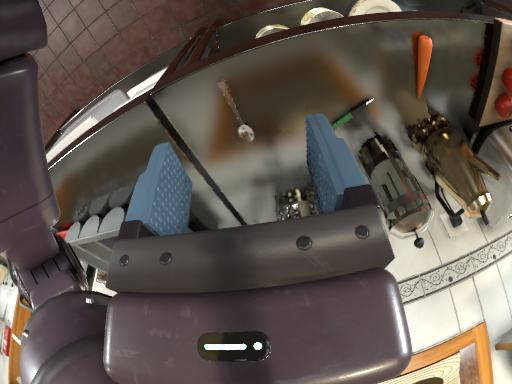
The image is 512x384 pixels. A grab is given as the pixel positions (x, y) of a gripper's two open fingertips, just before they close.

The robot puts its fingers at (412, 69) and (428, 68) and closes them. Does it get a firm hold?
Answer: Yes

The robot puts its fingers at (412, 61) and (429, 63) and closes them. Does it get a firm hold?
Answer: Yes

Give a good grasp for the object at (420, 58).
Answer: [[407, 61], [434, 62]]

